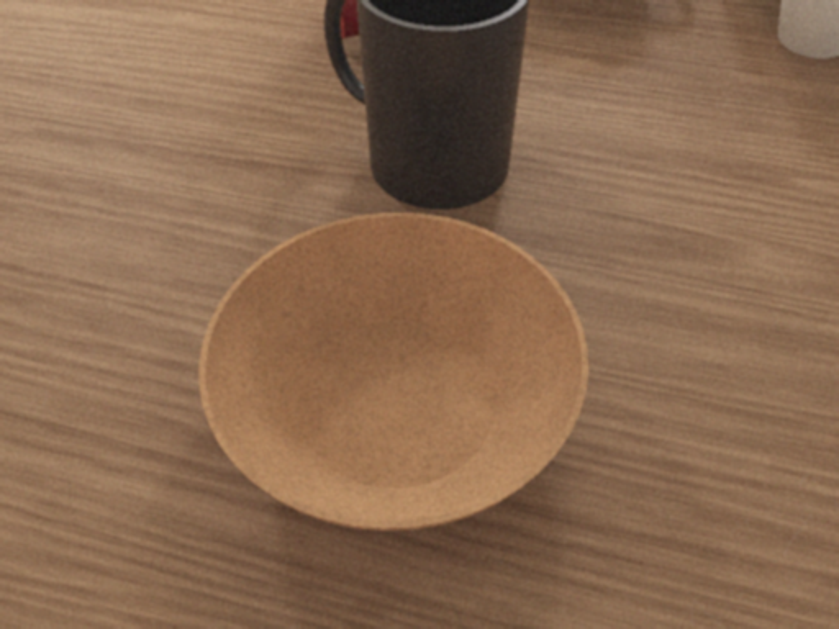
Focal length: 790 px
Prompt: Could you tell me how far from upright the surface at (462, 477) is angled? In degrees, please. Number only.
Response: 51

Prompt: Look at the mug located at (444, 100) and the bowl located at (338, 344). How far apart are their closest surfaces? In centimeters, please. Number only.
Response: 4.9

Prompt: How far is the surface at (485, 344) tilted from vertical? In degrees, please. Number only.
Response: 51

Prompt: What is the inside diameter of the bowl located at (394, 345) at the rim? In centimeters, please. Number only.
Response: 15.8

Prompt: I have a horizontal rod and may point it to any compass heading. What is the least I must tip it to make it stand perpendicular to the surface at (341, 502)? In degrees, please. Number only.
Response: 45

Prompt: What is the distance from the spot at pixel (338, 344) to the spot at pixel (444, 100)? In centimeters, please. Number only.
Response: 13.2

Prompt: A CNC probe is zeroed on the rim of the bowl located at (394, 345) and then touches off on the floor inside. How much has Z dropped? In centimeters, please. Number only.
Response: 4.0

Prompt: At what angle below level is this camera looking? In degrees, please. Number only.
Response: 51

